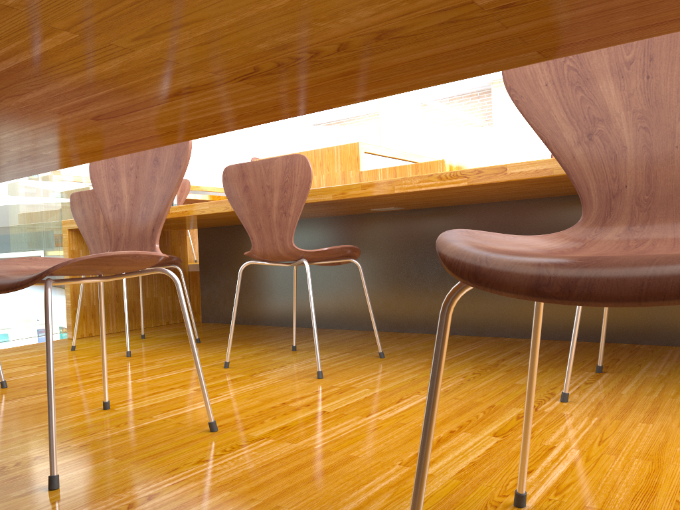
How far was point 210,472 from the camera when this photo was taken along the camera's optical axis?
1.05 meters

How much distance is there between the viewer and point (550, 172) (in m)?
1.57

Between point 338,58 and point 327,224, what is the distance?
239 centimetres

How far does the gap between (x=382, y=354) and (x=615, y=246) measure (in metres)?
1.43

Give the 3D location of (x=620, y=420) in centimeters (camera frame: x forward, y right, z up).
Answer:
(125, 59, -35)

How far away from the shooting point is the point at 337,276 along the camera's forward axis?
2894 mm

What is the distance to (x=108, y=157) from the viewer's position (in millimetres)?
972

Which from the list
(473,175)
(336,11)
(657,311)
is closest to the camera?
(336,11)

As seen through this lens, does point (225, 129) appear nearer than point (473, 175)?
Yes

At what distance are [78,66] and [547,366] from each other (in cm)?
165

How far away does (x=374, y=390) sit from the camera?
161 centimetres

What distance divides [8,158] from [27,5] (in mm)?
638

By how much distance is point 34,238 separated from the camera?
2883 mm

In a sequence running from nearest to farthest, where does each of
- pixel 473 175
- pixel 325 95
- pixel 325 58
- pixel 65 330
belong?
pixel 325 58 < pixel 325 95 < pixel 473 175 < pixel 65 330

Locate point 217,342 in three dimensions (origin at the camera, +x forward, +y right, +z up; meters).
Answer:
(2.65, -0.55, -0.39)

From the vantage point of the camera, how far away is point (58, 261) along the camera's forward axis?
4.64ft

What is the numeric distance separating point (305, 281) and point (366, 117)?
5.80 meters

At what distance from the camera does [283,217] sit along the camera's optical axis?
6.18ft

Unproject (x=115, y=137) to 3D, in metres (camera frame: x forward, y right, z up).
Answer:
(0.82, -0.31, 0.16)

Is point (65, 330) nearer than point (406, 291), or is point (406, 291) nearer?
point (406, 291)

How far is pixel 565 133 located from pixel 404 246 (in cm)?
189

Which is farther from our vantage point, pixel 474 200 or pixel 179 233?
pixel 179 233

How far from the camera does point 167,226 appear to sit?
10.3 ft
